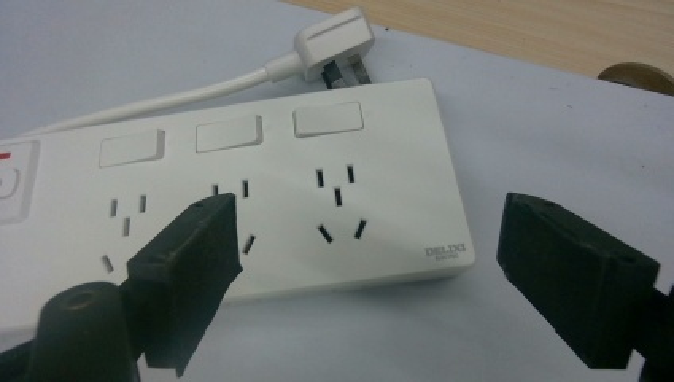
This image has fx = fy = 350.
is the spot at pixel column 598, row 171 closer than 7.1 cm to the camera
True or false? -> false
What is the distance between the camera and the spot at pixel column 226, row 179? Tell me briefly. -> The depth is 14.3 cm.
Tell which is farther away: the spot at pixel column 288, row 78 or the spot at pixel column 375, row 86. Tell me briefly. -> My answer is the spot at pixel column 288, row 78.
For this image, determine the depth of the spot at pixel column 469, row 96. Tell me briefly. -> 17.6 cm from the camera.
